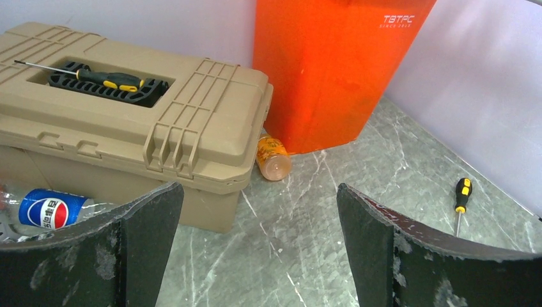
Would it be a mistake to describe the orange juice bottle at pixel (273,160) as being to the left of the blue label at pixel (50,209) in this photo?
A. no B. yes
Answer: B. yes
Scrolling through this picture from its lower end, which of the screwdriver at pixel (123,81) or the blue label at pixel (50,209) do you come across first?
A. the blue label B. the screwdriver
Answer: A. the blue label
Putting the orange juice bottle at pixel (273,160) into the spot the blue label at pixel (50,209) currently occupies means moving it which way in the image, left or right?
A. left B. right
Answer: A. left
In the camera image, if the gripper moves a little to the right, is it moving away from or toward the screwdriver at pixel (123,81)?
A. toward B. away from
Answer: B. away from
